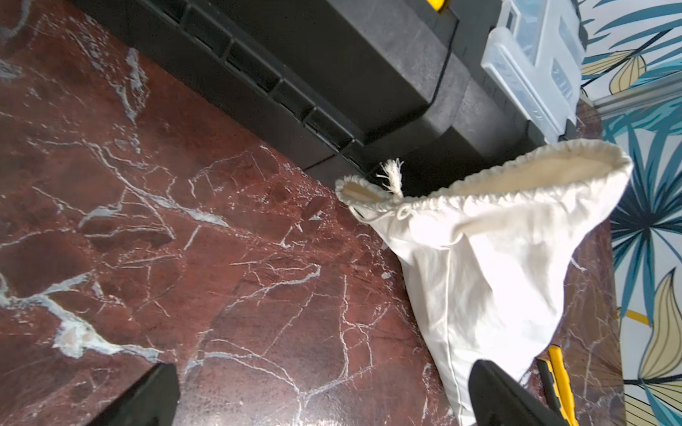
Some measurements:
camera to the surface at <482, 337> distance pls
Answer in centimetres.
Approx. 27.1 cm.
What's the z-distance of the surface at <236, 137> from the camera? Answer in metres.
Approx. 0.270 m.
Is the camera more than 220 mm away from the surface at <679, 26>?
Yes.
